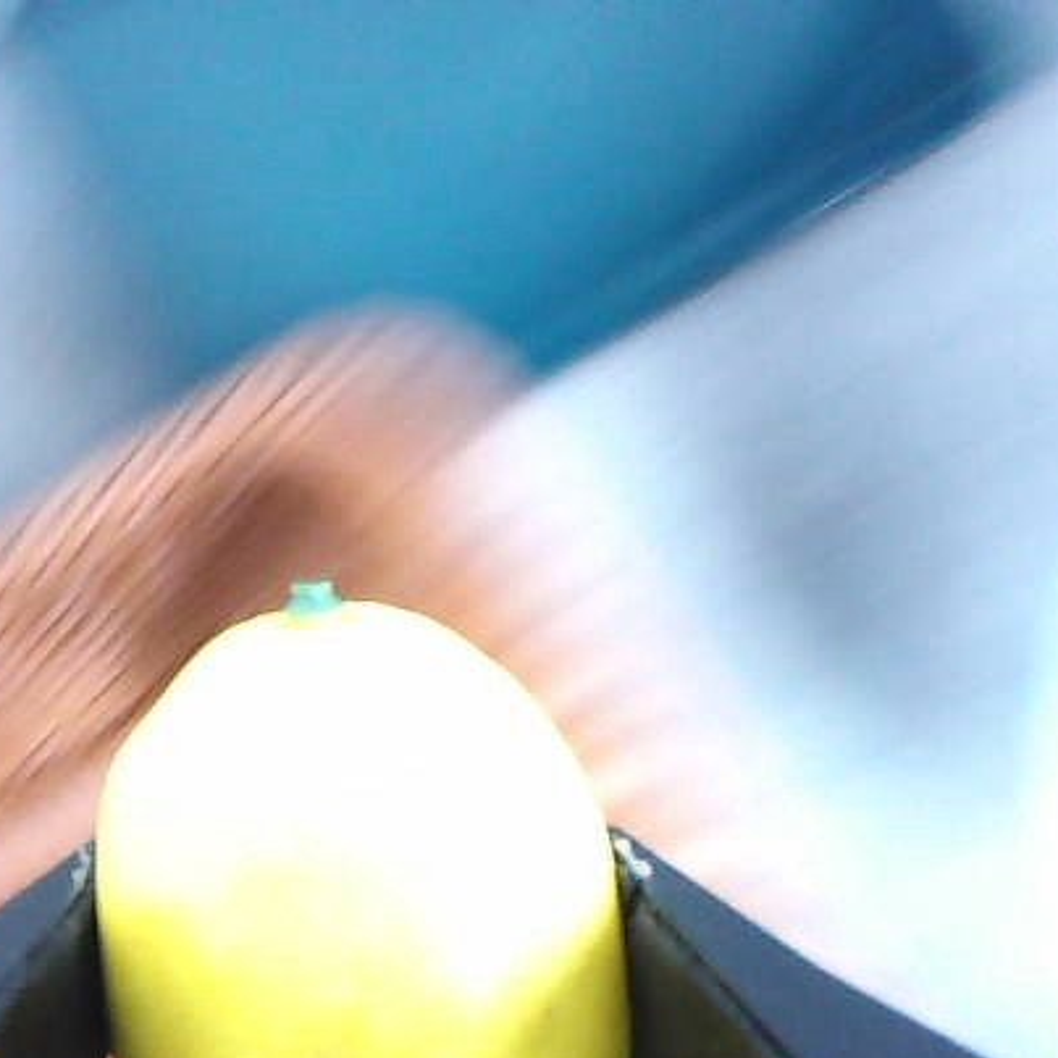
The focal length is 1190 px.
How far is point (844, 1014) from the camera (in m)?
0.090
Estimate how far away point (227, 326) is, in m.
0.308
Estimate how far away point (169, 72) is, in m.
0.312
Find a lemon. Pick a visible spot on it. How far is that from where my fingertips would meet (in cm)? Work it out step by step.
Where the fingertips would meet: pixel (360, 872), depth ≈ 13.3 cm
Lemon: pixel (360, 907), depth ≈ 9.7 cm
Forward = object depth - fingertip depth = 9.7 - 13.3 = -3.6 cm
Right of the fingertips ≈ 0.0 cm
Down from the fingertips ≈ -0.4 cm
Straight-line distance = √(forward² + right² + down²) = √((-3.6)² + 0.0² + (-0.4)²) = 3.6 cm
